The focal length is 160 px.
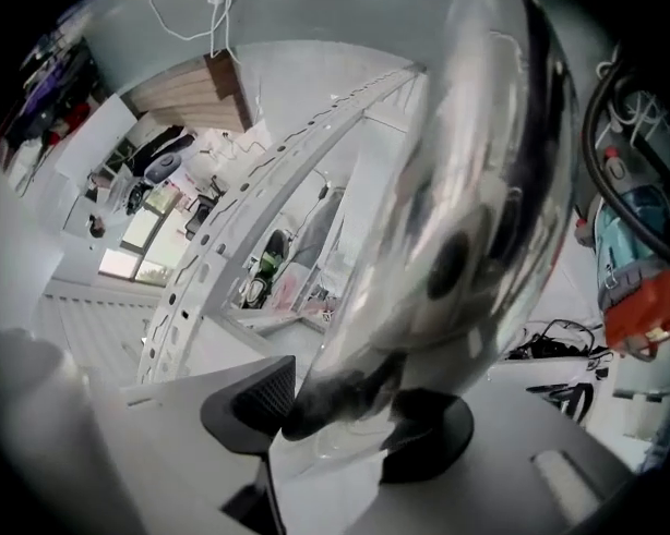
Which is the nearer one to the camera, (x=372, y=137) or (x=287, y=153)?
(x=287, y=153)

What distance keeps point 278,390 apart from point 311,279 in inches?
25.28

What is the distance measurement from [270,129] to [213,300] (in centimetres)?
146.3

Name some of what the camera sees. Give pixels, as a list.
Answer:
- chrome wand tube [466,177]

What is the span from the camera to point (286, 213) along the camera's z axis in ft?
7.328

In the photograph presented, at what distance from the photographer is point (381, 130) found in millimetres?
204

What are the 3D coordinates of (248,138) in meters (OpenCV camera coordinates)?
(-0.769, -1.158, 1.169)

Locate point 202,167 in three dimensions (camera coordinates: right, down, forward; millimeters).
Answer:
(-1981, -1532, 1876)

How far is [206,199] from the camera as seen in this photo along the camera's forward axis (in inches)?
88.64

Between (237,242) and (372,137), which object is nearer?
(237,242)

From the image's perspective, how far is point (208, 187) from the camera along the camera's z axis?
8.005ft

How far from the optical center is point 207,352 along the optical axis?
107 mm

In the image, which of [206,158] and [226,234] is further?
[206,158]

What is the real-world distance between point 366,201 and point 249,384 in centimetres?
39.7

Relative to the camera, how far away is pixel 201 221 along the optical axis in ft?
8.120

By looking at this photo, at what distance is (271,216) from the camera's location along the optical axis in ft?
0.498

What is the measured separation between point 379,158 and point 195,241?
0.955 feet

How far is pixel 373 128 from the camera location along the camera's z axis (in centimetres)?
20.6
